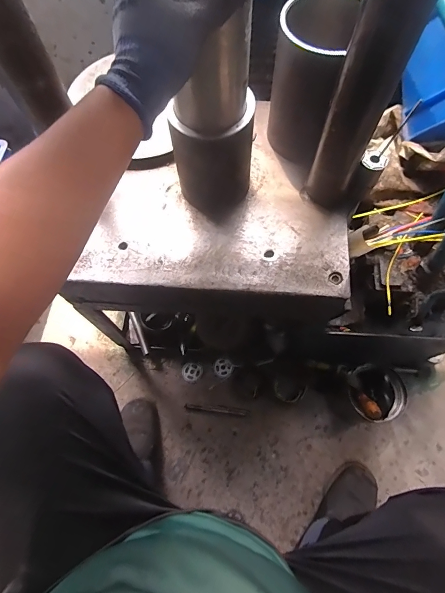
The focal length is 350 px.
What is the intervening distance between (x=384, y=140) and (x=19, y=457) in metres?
0.798

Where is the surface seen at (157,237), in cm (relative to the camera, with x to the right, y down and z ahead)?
(-10.2, -9.2, 54.6)

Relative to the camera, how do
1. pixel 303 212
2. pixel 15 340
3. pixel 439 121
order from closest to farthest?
pixel 15 340 → pixel 303 212 → pixel 439 121

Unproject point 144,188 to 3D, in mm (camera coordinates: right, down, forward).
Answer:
(-129, -178, 577)

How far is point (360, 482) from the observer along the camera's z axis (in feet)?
2.502

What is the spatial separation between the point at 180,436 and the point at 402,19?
835 mm

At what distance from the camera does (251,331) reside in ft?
2.718

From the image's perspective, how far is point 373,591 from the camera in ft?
1.262

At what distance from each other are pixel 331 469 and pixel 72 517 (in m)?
0.602

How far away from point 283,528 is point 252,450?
167 mm

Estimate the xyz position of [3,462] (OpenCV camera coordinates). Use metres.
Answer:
(-0.269, 0.204, 0.432)

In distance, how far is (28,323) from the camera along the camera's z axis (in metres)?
0.281

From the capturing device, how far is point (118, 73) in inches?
11.74

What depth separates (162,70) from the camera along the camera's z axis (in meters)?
0.305

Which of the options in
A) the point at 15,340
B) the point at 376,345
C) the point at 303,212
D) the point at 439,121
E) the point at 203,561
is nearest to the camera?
the point at 15,340

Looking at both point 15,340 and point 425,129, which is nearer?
point 15,340

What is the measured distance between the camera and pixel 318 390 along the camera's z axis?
855mm

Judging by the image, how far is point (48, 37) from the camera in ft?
2.987

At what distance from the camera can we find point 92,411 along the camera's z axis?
18.01 inches

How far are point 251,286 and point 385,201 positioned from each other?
0.360m

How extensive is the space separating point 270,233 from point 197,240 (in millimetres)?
112

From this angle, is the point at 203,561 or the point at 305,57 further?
the point at 305,57
